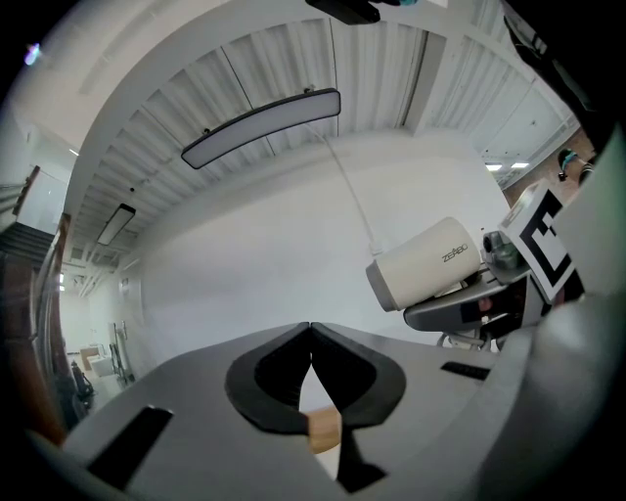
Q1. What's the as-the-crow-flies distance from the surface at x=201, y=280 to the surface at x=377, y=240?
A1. roughly 147.5 cm

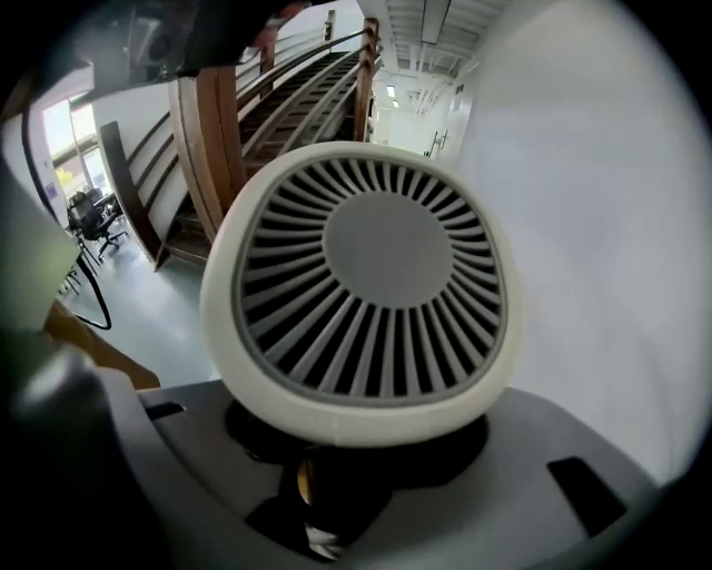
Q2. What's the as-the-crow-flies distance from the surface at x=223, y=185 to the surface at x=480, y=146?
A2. roughly 181.6 cm

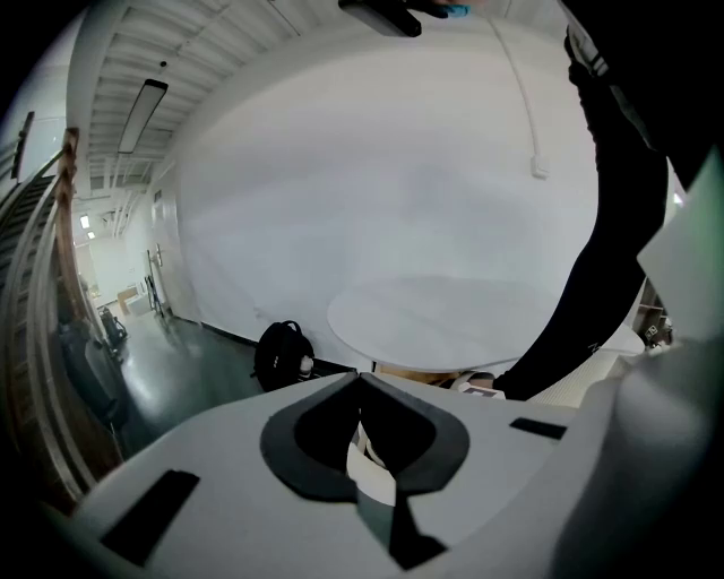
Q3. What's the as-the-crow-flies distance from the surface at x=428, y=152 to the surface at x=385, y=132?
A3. roughly 20.8 cm

